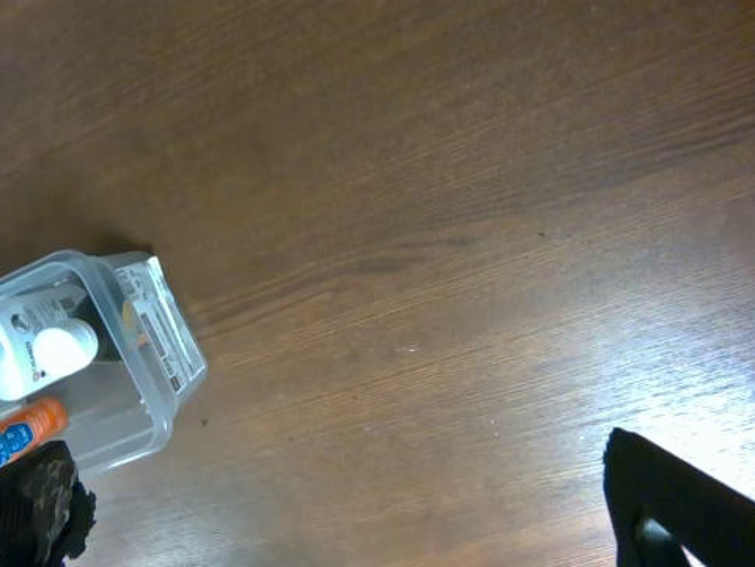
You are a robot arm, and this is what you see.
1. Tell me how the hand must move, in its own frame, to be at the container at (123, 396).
left by 0.164 m, then down by 0.190 m, then forward by 0.271 m
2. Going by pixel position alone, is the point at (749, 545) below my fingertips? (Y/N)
Y
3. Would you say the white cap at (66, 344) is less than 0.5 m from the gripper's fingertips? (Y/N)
Y
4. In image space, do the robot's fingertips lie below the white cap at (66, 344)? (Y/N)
Y
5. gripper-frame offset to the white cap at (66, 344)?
left by 0.143 m, then down by 0.079 m, then forward by 0.173 m
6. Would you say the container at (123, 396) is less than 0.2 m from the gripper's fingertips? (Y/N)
N
